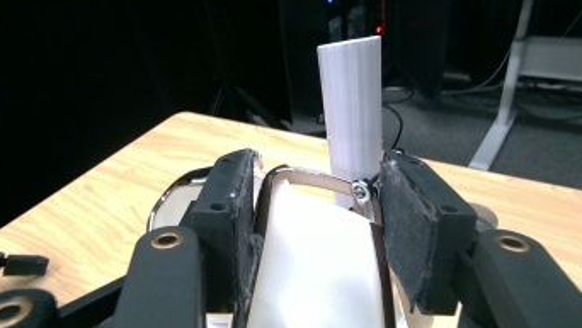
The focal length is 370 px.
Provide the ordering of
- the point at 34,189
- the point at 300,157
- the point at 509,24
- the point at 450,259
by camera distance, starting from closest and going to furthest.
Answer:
1. the point at 450,259
2. the point at 300,157
3. the point at 34,189
4. the point at 509,24

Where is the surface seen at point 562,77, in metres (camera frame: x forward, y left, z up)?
(1.392, -1.018, 0.326)

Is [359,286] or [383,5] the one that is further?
[383,5]

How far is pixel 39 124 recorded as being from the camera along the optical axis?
3.389 feet

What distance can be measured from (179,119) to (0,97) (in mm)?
597

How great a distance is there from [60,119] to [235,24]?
72.7 cm

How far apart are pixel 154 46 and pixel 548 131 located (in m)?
1.606

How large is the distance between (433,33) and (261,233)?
156.2cm

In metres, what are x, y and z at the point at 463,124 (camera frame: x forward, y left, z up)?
(1.688, -0.785, 0.178)

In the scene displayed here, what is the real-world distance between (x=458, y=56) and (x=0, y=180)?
2.036 meters

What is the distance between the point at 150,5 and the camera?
1248mm

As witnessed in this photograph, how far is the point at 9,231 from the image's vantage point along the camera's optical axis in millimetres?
503

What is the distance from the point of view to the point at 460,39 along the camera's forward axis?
75.51 inches

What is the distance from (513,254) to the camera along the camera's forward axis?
0.215ft

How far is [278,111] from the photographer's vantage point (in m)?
1.565

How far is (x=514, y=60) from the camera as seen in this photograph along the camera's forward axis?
1399 millimetres

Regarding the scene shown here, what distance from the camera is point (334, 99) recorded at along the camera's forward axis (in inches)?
4.92

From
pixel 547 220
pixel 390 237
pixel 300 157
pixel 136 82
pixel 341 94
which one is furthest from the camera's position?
pixel 136 82

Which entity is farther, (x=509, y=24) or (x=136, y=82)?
(x=509, y=24)

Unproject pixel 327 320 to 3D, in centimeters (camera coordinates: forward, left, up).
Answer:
(8.2, -0.8, -3.5)

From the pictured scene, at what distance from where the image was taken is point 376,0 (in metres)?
1.890

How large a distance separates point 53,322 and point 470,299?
0.074 meters

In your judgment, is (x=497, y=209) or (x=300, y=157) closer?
(x=497, y=209)
